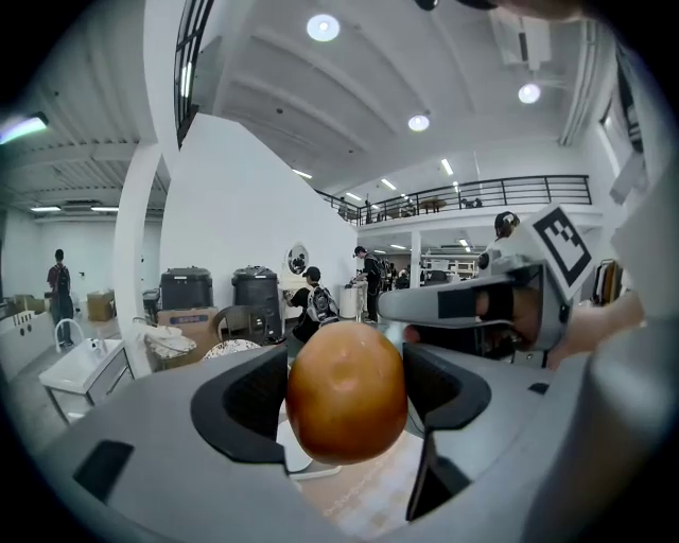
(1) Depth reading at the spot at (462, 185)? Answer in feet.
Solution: 12.8
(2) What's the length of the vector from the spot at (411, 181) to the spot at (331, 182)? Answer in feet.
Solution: 13.0
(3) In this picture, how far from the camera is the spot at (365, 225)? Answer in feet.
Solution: 20.2
